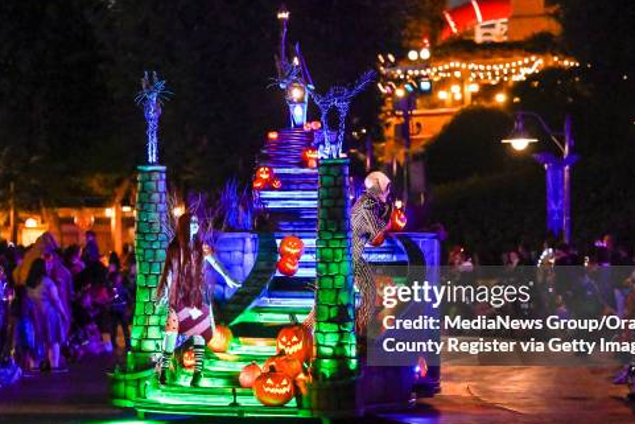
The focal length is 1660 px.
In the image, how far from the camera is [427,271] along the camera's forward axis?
20516 millimetres

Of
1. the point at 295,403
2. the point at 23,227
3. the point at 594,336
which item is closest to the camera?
the point at 295,403

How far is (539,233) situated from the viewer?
46275 millimetres

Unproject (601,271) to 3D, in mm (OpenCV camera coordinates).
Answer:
(4402, 922, 25776)

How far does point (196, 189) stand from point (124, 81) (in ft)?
13.1

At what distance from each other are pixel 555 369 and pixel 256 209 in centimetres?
705

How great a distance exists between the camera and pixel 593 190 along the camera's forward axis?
153 feet

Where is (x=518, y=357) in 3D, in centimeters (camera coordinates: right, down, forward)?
(328, 237, 2712)

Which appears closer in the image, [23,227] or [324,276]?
[324,276]

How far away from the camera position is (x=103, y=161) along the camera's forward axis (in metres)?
49.1

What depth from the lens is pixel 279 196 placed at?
20.2 m

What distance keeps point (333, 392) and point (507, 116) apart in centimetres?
4178

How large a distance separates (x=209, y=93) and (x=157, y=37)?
7.40ft

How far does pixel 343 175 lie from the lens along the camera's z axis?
699 inches

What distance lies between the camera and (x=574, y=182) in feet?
154

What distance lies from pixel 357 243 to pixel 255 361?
1.88 metres

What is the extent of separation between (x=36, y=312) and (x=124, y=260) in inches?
347

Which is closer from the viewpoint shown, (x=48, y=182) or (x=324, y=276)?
(x=324, y=276)

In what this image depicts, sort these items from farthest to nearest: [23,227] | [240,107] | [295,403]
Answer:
[23,227]
[240,107]
[295,403]

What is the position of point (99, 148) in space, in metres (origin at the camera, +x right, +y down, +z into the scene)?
(-6.33, -1.84, 48.15)

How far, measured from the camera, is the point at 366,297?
19112 millimetres

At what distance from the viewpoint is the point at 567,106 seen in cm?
4907
